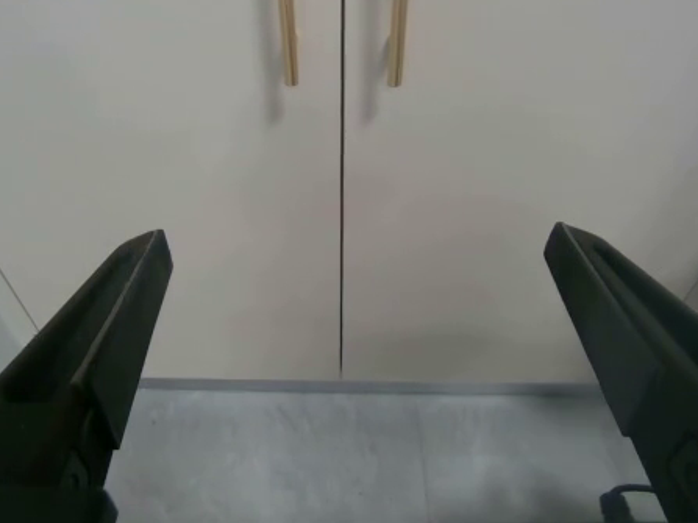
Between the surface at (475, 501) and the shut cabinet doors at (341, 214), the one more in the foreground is the shut cabinet doors at (341, 214).
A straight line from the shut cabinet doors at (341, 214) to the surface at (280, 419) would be 38.7 cm long.
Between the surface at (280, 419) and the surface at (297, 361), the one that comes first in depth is the surface at (297, 361).
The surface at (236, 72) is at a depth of 38.1 cm.
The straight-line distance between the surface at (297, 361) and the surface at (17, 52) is 43.0 cm.
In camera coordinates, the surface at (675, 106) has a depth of 41.3 cm.
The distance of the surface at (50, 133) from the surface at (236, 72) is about 17.6 cm.
